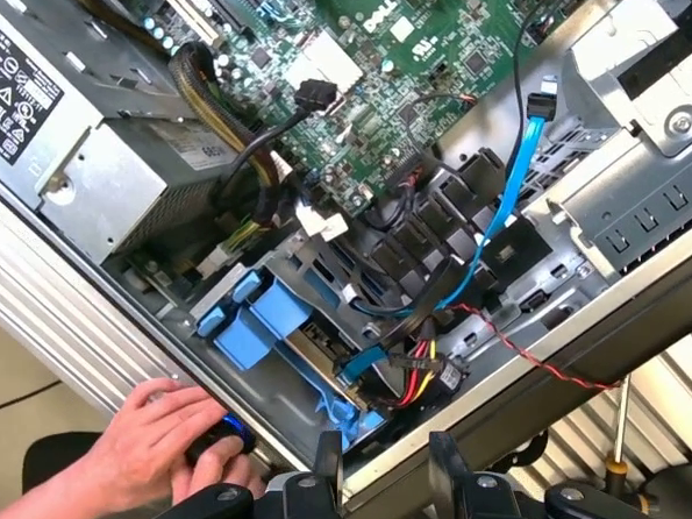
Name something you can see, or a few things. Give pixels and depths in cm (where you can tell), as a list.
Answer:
- bright blue carrier [272, 319]: 25.2 cm
- red-black wire [541, 363]
- disk [320, 347]: 25.8 cm

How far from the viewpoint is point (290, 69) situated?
34.2cm

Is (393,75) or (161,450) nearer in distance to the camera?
(393,75)

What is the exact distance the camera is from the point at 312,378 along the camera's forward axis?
28.7 centimetres

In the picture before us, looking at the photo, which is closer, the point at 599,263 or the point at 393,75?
the point at 599,263

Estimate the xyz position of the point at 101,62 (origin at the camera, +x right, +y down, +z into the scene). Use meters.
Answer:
(-0.143, -0.115, 0.270)

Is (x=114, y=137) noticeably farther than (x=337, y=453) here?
Yes

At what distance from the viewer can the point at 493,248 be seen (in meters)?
0.281

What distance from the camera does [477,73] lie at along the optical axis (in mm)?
332

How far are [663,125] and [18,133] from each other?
0.342 m

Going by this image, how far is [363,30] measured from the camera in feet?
1.095

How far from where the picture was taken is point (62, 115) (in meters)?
0.225

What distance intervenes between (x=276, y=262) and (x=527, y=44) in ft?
0.777

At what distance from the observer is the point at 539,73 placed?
33.7 cm

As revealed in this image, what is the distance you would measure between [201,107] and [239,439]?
29.9 centimetres

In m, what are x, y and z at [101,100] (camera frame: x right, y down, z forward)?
(-0.123, -0.080, 0.233)

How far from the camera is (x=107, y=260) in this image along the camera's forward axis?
0.251m

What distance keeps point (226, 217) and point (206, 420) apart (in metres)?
0.187
